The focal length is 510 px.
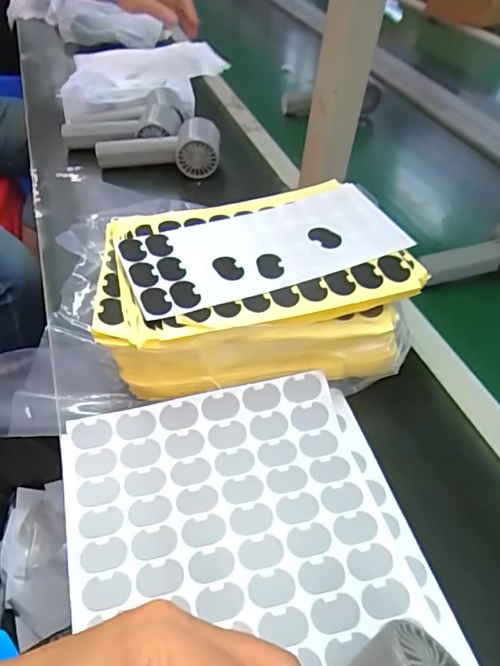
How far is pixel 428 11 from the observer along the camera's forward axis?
1.524m

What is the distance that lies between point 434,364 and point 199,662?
323mm

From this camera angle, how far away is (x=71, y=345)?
442 mm

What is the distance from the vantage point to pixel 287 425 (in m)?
0.385

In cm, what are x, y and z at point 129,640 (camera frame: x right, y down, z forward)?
(-3.7, 9.5, 15.5)

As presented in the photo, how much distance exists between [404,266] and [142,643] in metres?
0.316

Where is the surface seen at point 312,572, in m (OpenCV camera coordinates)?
(0.039, 0.149, 0.314)

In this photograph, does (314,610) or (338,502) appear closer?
(314,610)

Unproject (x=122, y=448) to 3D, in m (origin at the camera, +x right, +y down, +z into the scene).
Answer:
(-0.093, 0.084, 0.366)

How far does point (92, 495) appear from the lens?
1.125ft

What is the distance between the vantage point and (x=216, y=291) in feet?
1.214

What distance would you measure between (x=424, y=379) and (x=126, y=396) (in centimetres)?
24.2

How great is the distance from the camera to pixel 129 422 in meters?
0.375

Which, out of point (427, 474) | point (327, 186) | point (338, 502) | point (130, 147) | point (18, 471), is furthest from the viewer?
point (18, 471)

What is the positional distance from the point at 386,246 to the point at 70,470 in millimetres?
292

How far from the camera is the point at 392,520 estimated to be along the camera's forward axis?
0.342 metres

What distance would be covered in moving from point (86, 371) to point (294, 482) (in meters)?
0.194

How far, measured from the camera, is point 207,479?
1.164 ft

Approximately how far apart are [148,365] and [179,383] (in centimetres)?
2.8

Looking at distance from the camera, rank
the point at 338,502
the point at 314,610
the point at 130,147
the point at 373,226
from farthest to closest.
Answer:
1. the point at 130,147
2. the point at 373,226
3. the point at 338,502
4. the point at 314,610

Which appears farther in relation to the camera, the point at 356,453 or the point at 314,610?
the point at 356,453

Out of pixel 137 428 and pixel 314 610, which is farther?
pixel 137 428

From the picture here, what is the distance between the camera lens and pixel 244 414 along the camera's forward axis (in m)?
0.385
